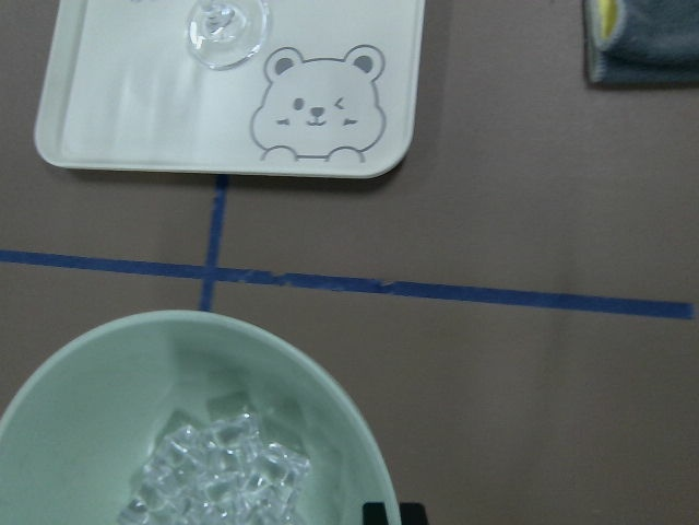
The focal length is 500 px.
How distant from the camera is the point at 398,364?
1.128 ft

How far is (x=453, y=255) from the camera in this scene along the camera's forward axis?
0.346 metres

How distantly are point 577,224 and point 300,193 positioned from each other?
193 mm

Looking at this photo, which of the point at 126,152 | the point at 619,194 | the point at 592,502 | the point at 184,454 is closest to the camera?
the point at 184,454

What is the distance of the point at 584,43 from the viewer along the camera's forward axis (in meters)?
0.348

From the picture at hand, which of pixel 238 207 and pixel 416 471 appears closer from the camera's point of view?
pixel 416 471

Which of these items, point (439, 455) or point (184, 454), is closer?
point (184, 454)

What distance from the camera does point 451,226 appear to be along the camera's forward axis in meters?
0.349

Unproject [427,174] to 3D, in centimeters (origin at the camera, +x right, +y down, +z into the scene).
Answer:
(5.4, -6.1, 35.8)

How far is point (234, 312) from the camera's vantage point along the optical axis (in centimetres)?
37.3

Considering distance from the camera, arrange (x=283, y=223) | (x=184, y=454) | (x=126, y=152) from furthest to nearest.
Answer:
(x=126, y=152), (x=283, y=223), (x=184, y=454)

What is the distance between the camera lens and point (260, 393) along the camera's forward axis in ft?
0.635

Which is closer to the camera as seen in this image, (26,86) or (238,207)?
(238,207)

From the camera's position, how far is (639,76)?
330 mm

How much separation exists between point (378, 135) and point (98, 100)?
240 mm

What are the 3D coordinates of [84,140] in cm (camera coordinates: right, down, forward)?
(-22.0, -9.9, 41.7)

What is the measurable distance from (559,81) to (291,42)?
0.659 feet

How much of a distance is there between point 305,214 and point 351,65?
118 mm

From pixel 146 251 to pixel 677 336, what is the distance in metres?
0.375

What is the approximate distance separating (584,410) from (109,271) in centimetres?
35.7

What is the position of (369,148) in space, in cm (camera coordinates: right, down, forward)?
(1.4, -8.2, 36.6)

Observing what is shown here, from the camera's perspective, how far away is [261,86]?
0.392m

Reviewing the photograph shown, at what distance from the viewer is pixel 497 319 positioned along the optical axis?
1.099ft
